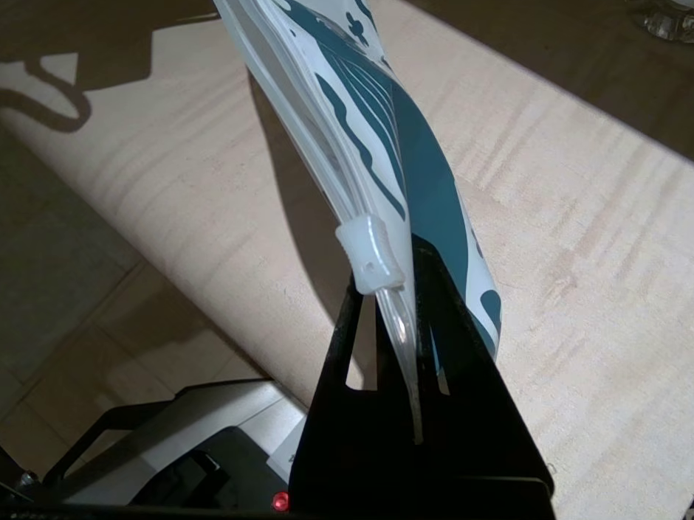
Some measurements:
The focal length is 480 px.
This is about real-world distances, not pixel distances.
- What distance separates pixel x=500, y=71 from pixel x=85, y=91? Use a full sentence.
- The real-world distance between pixel x=500, y=71 and pixel x=85, y=91 is approximately 24.5 cm.
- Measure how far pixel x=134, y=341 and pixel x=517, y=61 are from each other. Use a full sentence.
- Between pixel x=134, y=341 and pixel x=517, y=61, the distance is 101.0 cm.
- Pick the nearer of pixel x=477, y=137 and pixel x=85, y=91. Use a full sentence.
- In this photo, of pixel x=477, y=137 and pixel x=85, y=91, the one closer to the camera is pixel x=477, y=137.
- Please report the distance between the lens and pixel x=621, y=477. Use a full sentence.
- The depth at pixel x=621, y=477 is 18.7 cm.
